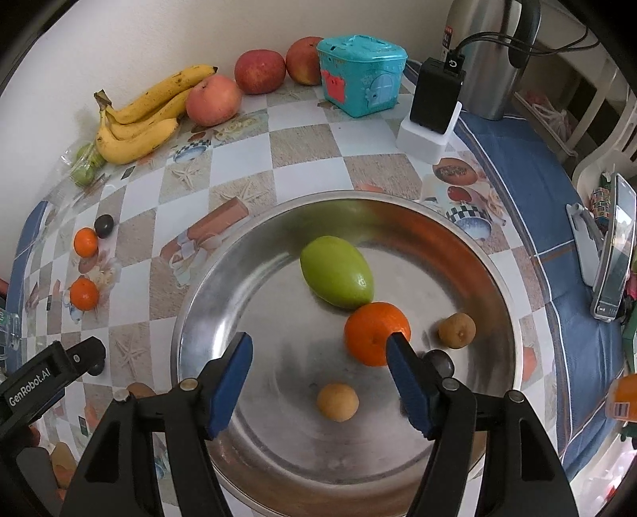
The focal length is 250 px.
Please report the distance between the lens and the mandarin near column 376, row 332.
~13.0cm
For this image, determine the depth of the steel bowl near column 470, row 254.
~14.5cm
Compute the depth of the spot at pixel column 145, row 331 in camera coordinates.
~17.5cm
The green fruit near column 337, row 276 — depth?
~14.6cm
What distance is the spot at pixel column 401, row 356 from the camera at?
~8.9cm
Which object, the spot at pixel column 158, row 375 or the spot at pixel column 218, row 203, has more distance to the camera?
The spot at pixel column 218, row 203
